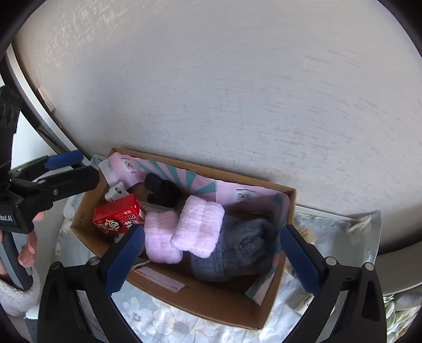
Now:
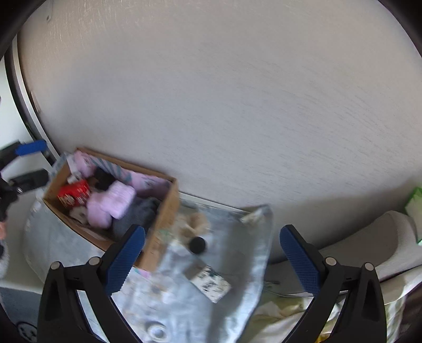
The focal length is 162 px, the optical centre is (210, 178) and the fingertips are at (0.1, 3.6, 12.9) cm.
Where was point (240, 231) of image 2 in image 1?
[342, 241]
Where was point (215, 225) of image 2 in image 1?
[318, 238]
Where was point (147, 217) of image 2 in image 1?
[256, 251]
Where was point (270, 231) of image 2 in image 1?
[377, 241]
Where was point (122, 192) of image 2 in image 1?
[206, 216]
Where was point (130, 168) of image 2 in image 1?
[215, 177]
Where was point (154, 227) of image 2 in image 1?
[276, 267]
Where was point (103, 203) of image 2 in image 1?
[180, 240]
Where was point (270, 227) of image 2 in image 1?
[378, 236]
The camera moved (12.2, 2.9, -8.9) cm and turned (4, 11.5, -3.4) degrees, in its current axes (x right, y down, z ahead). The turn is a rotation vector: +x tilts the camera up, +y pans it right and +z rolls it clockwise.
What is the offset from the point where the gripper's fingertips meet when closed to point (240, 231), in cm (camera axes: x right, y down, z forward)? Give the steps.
Match in image 1: (342, 241)
Lens distortion: too large to triangulate
Estimated depth ≈ 32.3 cm
Right of the camera ≈ 6.3 cm
Down from the camera ≈ 11.0 cm
From the fingertips = (right, down, depth) - fingertips = (6.3, 11.0, 32.3) - (0.1, 3.6, 12.9) = (6.2, 7.4, 19.4) cm
Would the fingertips close on that exact spot? no
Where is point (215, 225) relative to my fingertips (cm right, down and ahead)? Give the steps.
Match in image 1: (318, 238)
Lens distortion: too large to triangulate
Estimated depth ≈ 33.6 cm
Right of the camera ≈ 1.0 cm
Down from the camera ≈ 10.0 cm
From the fingertips = (right, down, depth) - fingertips = (1.0, 10.0, 33.6) - (0.1, 3.6, 12.9) = (0.9, 6.4, 20.7) cm
Would the fingertips close on that exact spot? no
